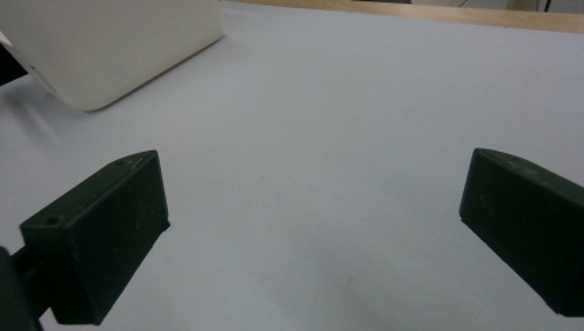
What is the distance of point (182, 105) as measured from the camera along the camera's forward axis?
336 millimetres

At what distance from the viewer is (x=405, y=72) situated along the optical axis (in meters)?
0.298

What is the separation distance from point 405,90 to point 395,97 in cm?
1.4

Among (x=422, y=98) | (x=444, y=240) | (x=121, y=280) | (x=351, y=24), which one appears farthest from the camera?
(x=351, y=24)

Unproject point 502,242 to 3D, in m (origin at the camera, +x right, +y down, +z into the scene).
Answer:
(0.053, 0.019, 0.075)

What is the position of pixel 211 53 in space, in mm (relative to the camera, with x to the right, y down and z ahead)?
(-115, -161, 430)

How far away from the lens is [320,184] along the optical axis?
21.6 centimetres

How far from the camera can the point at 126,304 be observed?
0.585 ft

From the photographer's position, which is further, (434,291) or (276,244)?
(276,244)

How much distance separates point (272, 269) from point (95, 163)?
8.68 inches

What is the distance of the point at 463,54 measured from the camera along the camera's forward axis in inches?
11.90

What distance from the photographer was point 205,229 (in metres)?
0.206

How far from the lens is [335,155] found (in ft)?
0.768

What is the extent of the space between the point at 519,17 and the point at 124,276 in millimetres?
472

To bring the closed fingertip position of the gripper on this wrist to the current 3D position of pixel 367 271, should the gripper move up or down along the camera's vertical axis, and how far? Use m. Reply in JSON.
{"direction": "down", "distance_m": 0.052}

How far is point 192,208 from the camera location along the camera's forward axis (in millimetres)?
223

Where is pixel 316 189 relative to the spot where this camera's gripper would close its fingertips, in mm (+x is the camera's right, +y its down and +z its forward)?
(9, 11, 101)

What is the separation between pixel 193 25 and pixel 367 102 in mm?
276

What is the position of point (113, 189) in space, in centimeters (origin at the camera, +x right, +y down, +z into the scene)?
(-4.1, 0.6, 6.9)

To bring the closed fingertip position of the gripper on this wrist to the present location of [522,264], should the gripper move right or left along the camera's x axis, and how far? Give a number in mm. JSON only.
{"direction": "right", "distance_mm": 46}

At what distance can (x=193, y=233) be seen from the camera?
206 millimetres

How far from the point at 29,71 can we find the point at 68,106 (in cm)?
5.6

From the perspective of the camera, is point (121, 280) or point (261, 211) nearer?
point (121, 280)

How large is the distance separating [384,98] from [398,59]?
0.073 metres

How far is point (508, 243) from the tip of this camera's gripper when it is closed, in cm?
6.1

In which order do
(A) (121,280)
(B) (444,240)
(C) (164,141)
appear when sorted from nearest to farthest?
(A) (121,280) → (B) (444,240) → (C) (164,141)

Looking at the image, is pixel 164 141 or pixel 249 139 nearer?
pixel 249 139
